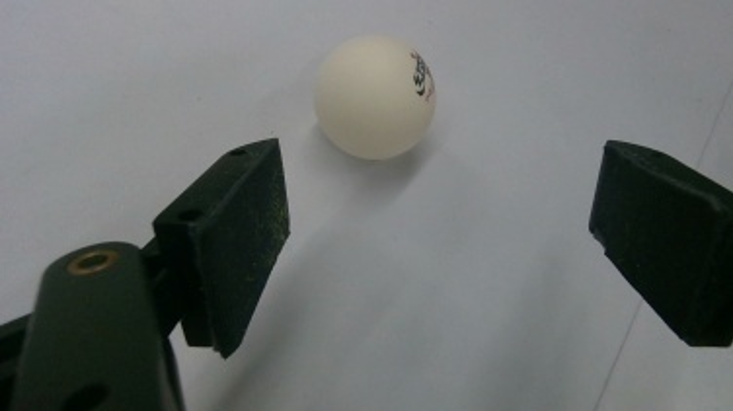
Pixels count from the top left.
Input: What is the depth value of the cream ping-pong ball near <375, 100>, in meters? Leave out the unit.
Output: 0.123
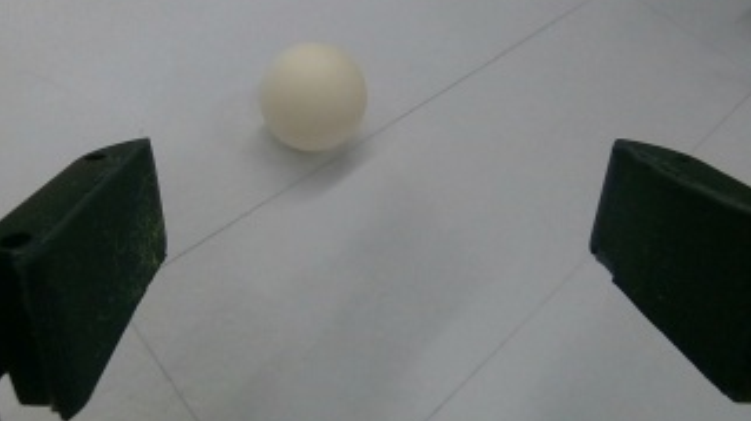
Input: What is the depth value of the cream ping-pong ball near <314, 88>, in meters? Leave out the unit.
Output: 0.177
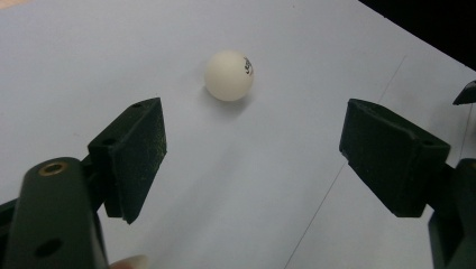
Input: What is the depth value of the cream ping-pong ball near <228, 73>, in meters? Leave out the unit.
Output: 0.179
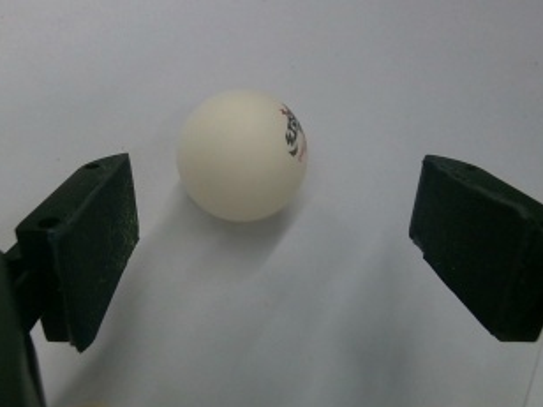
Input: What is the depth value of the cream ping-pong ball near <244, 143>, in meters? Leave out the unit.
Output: 0.101
